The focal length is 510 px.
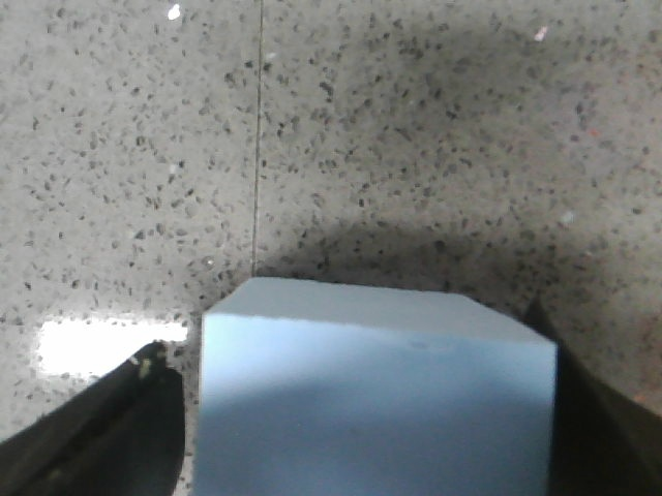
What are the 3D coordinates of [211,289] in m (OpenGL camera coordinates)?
(-0.033, -0.015, -0.145)

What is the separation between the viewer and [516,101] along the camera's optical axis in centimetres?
14.7

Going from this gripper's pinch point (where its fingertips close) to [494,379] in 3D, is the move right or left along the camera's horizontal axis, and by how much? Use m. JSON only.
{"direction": "right", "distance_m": 0.025}

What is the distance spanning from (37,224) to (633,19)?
180mm

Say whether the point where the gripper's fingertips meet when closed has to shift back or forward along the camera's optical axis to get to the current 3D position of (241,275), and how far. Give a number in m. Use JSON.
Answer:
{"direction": "forward", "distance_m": 0.029}

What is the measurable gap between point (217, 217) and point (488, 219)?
0.078 m

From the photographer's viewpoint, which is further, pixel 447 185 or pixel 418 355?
pixel 447 185

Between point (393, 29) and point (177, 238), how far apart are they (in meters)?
0.086

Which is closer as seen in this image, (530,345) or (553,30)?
(530,345)

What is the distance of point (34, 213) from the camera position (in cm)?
14.4

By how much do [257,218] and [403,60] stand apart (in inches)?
2.44

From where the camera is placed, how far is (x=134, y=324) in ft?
0.475

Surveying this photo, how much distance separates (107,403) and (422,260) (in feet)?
0.299

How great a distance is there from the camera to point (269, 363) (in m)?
0.086

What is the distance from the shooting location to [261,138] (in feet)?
0.478

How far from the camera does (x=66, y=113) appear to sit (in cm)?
14.4

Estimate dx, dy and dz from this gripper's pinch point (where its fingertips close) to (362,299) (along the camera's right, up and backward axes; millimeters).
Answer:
(5, 17, -2)

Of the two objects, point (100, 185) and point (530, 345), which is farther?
point (100, 185)

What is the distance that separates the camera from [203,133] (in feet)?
0.476

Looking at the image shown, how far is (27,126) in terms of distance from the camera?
0.144 metres

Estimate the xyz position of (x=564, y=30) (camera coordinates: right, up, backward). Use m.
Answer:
(0.068, 0.059, -0.148)

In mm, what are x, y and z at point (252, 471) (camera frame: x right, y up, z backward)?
(-13, -40, -86)

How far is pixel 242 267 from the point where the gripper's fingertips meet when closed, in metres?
0.046

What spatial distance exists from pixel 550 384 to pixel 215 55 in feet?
0.389

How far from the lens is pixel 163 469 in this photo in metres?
0.107
